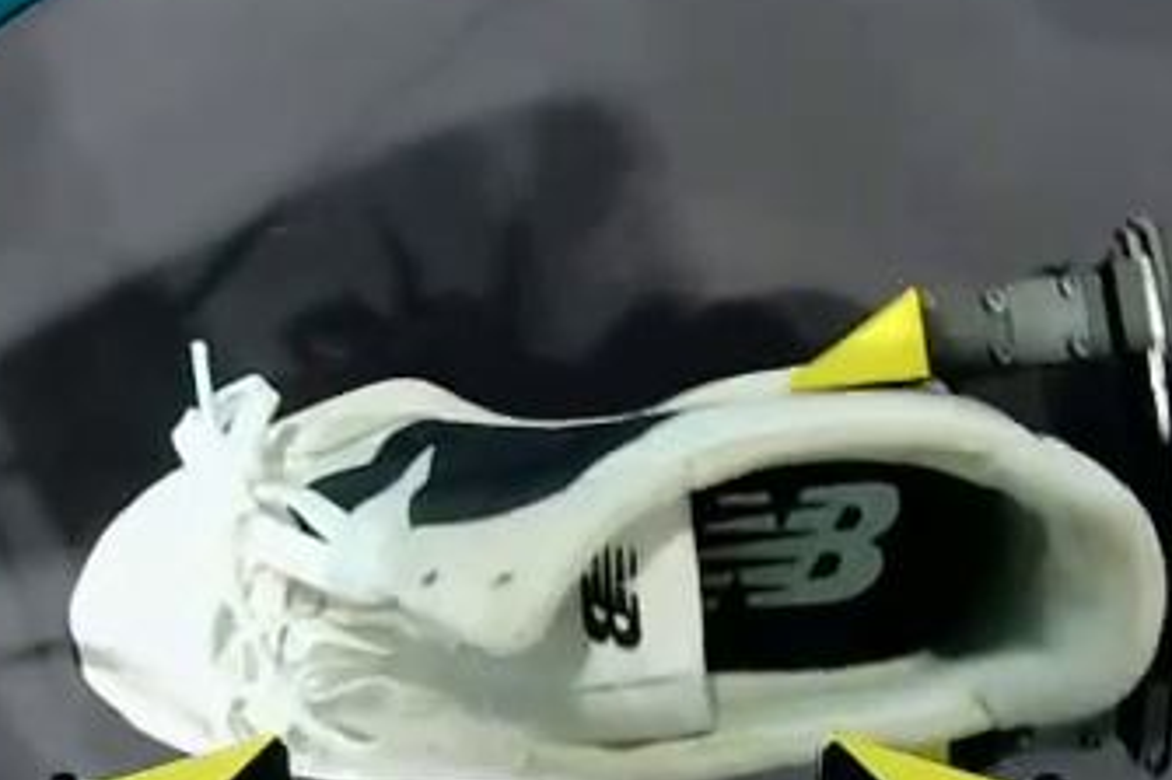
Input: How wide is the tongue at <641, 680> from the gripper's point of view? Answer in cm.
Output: 2.2 cm
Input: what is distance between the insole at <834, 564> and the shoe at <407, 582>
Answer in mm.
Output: 101 mm
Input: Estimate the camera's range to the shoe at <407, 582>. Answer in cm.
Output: 13.4 cm
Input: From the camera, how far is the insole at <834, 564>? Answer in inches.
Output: 6.7 in
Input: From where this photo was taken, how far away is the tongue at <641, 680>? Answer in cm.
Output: 13.3 cm
